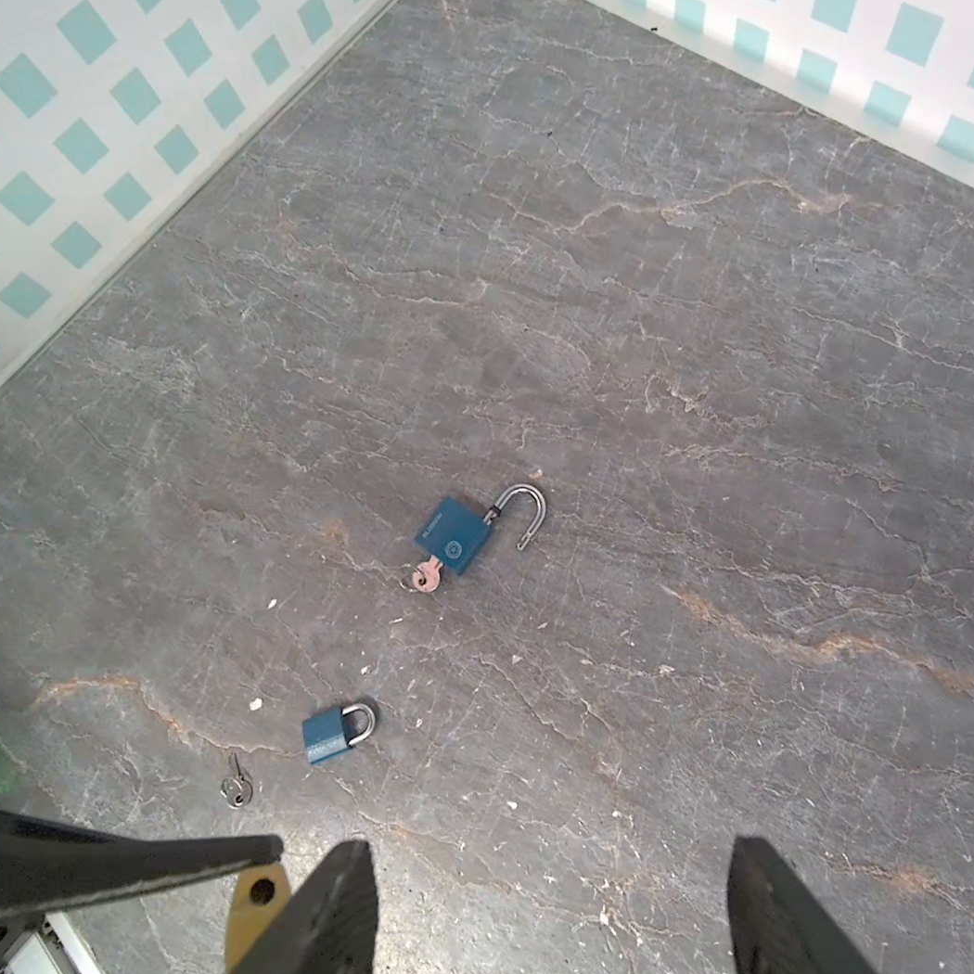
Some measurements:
Would the smaller blue padlock at column 328, row 737 have to move left to line up with the gripper? Answer in JSON.
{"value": false}
On screen, must the smaller blue padlock at column 328, row 737 move down or up to reach the small blue padlock at column 452, row 537? Answer in JSON.
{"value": "up"}
Is the small blue padlock at column 452, row 537 located right or left of the gripper in the camera view? Answer in JSON.
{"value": "left"}
Does 0.5 meters of forward motion overshoot the smaller blue padlock at column 328, row 737, in terms of where the gripper's fingertips end up? Answer in JSON.
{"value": true}
